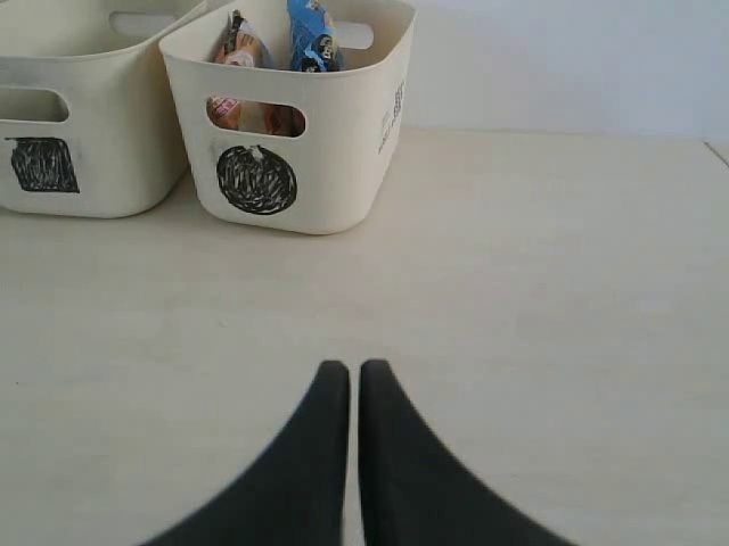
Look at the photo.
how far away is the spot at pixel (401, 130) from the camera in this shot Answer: about 65.4 cm
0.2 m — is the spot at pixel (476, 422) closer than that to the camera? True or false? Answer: false
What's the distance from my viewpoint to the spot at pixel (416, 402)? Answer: about 33.3 cm
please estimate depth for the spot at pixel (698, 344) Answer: about 37.9 cm
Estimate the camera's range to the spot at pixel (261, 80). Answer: about 38.7 cm
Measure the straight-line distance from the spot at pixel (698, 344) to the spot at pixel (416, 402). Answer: about 20.0 cm
